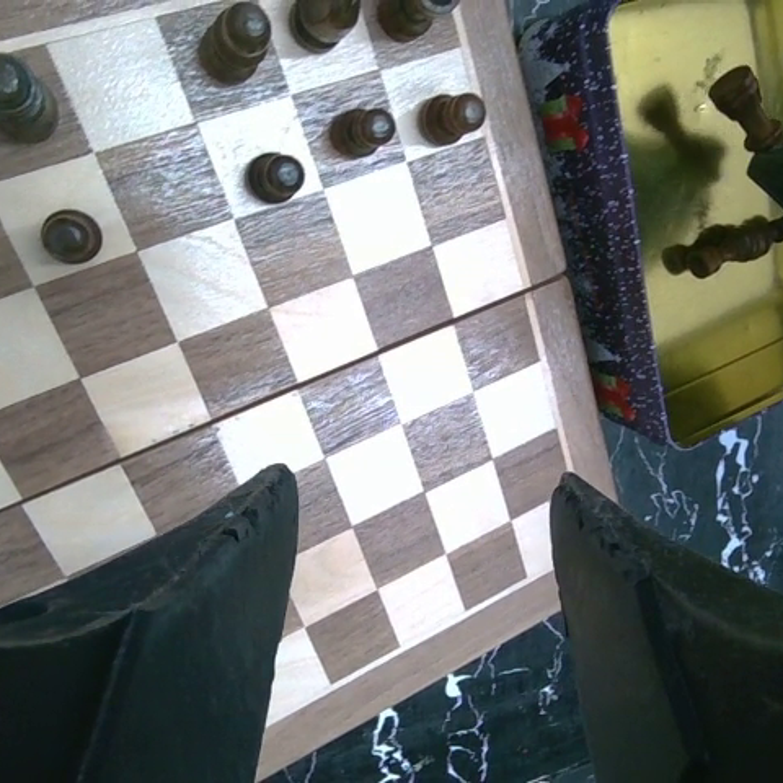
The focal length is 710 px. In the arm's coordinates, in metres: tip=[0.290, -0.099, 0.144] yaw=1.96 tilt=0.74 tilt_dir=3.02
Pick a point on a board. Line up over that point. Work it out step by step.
Board: pixel (292, 351)
Spot straight below the gripper: (301, 382)
Gap right in the picture ≈ -0.003 m
Gap up in the picture ≈ 0.011 m
Picture right, in the arm's axes = (cos(yaw), sin(yaw)) = (cos(1.96), sin(1.96)) = (-0.379, 0.925)
Picture up, in the arm's axes = (-sin(yaw), cos(yaw)) = (-0.925, -0.379)
Move = gap right × picture right + gap up × picture up = -0.003 × (-0.379, 0.925) + 0.011 × (-0.925, -0.379) = (-0.009, -0.007) m
Goal = tip + move = (0.290, -0.099) + (-0.009, -0.007) = (0.281, -0.106) m
Distance to move = √((-0.009)² + (-0.007)²) = 0.011 m
Lined up already (within 0.02 m)? 0.011 < 0.02, so yes
